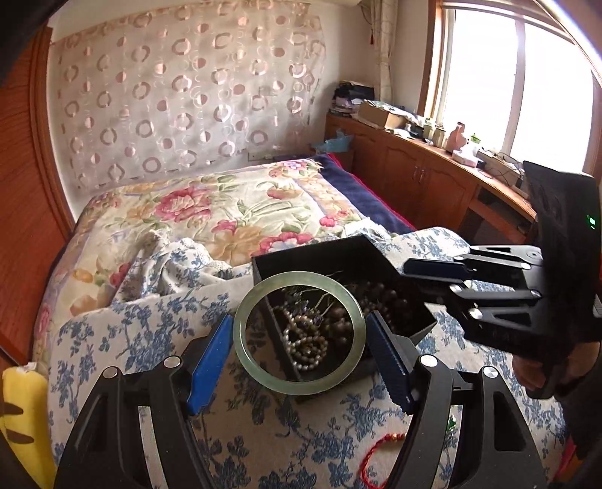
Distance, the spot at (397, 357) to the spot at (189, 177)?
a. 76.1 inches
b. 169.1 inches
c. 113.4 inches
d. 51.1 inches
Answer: d
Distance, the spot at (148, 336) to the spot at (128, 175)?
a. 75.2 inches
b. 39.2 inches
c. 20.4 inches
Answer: a
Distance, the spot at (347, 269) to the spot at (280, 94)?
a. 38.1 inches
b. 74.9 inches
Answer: b
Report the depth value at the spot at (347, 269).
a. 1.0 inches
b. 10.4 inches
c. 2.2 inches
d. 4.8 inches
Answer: b
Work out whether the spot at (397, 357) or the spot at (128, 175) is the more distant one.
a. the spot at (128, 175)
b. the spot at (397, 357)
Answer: a
